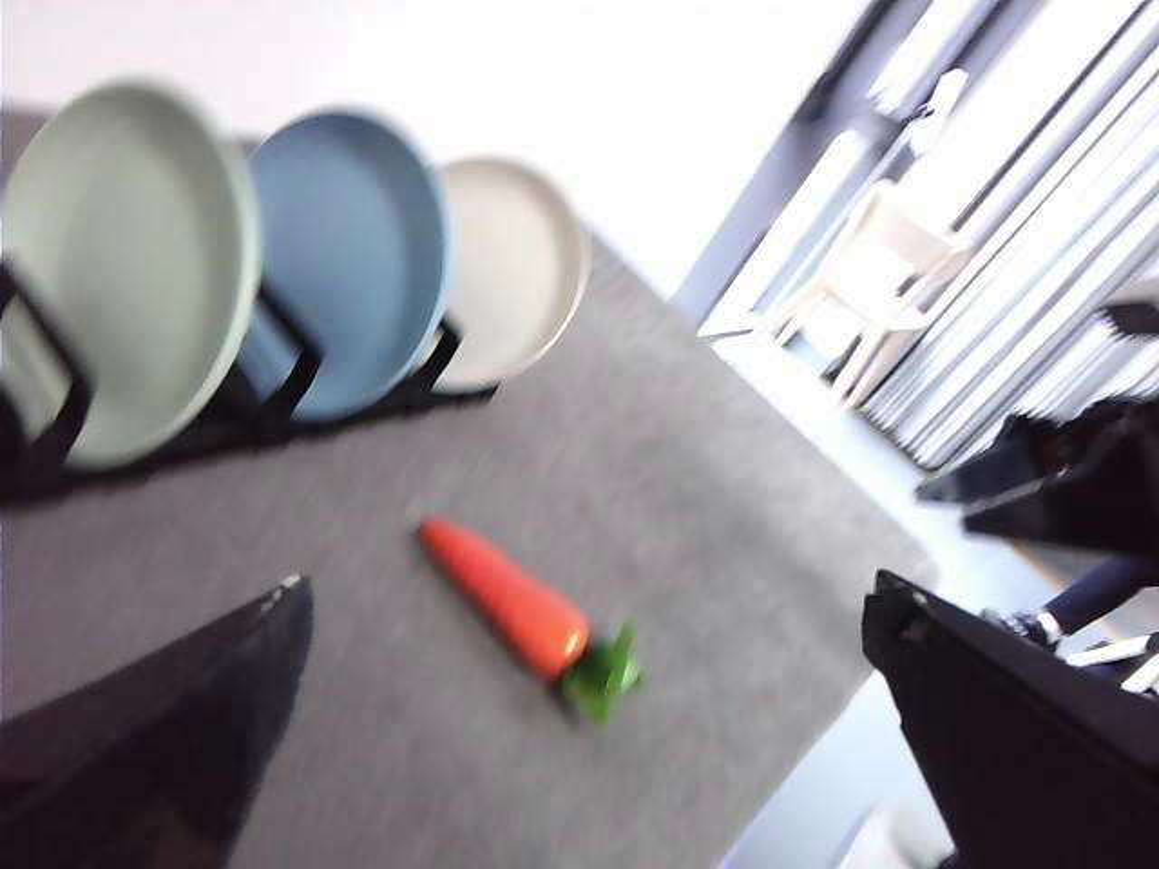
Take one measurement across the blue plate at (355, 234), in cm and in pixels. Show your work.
True size ≈ 20.1 cm
Opposite edges: (340, 113), (373, 401)
Size in the image = √((373 - 340)² + (401 - 113)²) = 290 px
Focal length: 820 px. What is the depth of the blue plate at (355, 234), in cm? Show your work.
Depth = focal length × true size / size in the image = 820 × 20.1 / 290 = 56.8 cm
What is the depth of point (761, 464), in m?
0.882
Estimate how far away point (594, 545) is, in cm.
63.7
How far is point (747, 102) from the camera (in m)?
1.481
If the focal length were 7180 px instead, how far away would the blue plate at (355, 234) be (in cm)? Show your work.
Depth = focal length × true size / size in the image = 7180 × 20.1 / 290 = 497.6 cm
